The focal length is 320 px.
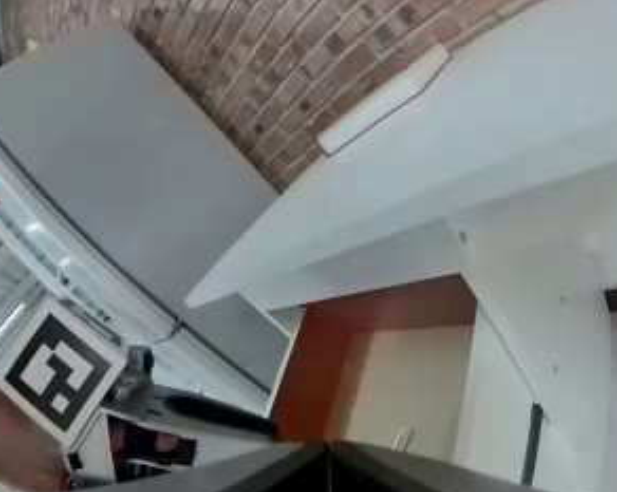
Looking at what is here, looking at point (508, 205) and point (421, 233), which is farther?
point (421, 233)

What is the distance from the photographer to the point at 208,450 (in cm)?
18.3

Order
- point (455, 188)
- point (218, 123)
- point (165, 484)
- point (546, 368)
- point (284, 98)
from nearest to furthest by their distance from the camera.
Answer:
point (165, 484) → point (455, 188) → point (546, 368) → point (284, 98) → point (218, 123)

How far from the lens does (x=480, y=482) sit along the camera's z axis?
6.0cm

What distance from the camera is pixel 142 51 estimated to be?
0.869m

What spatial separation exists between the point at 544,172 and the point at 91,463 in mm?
252

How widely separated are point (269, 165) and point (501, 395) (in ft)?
3.175

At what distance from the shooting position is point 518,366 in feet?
0.762

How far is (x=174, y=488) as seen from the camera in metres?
0.060

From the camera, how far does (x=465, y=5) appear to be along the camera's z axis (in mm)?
487

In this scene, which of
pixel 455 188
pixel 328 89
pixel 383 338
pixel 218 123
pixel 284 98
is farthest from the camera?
pixel 218 123

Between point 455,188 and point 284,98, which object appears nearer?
point 455,188

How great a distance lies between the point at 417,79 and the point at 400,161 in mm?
243

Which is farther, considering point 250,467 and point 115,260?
point 115,260

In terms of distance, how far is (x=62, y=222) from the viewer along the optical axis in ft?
2.088

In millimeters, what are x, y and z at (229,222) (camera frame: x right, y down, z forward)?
(-222, -67, 894)

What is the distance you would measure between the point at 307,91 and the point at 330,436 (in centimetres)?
77.8

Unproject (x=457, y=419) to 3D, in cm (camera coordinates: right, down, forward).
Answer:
(15.5, 17.9, 28.1)

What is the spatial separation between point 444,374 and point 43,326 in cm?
37.2

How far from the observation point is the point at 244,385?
30.68 inches

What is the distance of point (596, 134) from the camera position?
66mm

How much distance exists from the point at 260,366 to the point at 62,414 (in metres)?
0.715

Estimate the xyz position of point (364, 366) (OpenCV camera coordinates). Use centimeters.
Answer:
(8.2, 17.7, 44.3)
